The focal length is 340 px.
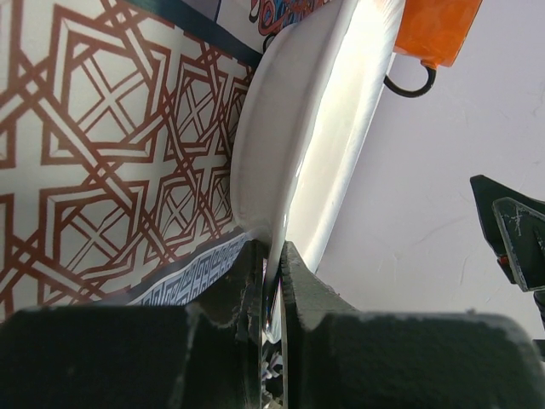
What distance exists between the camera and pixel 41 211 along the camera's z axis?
7.5cm

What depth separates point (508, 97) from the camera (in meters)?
0.655

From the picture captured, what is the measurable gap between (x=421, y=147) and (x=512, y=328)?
76.8 centimetres

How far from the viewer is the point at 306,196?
232 millimetres

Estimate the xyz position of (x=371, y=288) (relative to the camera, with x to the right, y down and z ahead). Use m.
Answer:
(0.244, 0.199, 0.822)

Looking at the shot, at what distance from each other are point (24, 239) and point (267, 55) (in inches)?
4.25

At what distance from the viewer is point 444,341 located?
0.102ft

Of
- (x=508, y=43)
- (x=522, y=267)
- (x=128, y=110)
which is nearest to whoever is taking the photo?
(x=128, y=110)

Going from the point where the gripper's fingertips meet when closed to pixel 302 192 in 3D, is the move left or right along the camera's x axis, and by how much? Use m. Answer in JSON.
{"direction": "right", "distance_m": 0.020}

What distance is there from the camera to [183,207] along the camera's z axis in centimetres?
13.1

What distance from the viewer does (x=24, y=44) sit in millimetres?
60

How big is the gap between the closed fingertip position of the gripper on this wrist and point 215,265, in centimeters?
5.5

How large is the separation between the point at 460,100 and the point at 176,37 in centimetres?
74.1

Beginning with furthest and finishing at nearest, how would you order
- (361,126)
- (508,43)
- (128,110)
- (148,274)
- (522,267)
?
(508,43), (522,267), (361,126), (148,274), (128,110)

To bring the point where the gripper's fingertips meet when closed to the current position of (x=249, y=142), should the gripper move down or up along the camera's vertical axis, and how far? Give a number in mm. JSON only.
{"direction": "up", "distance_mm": 44}

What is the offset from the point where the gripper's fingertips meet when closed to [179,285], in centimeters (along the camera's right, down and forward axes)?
(-4.3, 1.7, 0.3)

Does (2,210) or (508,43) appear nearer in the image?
(2,210)

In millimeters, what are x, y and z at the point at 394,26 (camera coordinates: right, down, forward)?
(76, -113, 206)

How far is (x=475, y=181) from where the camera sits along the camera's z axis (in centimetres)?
37.0

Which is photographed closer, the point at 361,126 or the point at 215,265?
the point at 215,265

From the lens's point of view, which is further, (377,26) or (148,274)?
(377,26)

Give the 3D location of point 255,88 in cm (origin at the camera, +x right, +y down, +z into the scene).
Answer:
(-0.7, -4.8, 13.4)

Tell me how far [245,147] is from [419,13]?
0.218 meters

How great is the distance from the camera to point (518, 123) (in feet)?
2.156

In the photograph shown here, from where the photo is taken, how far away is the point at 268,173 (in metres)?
0.124

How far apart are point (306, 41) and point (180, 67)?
49 mm

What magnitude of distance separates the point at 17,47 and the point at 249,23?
8.7 centimetres
